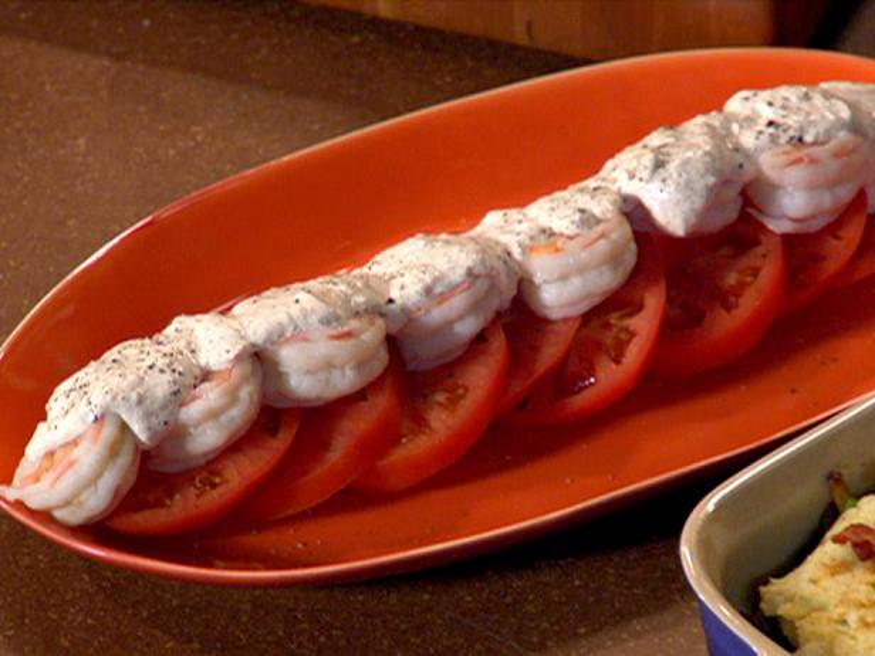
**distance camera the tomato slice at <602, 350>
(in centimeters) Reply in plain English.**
About 81.7 centimetres from the camera.

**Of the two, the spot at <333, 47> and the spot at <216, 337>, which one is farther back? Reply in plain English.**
My answer is the spot at <333, 47>.

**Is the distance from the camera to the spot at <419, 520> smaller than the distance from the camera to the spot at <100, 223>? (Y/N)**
Y

